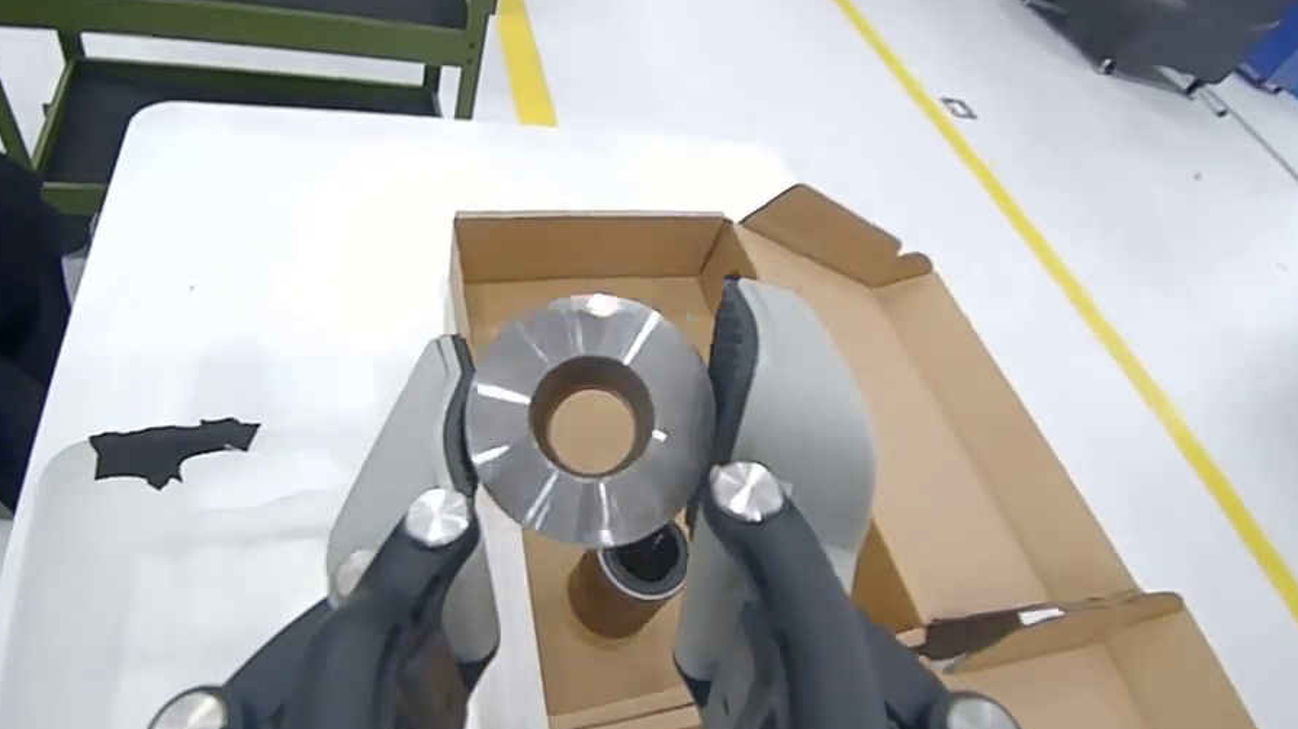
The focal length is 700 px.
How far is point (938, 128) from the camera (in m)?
2.112
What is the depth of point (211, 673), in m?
0.335
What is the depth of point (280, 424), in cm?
42.0
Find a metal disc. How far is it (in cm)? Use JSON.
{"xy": [598, 359], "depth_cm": 11.5}
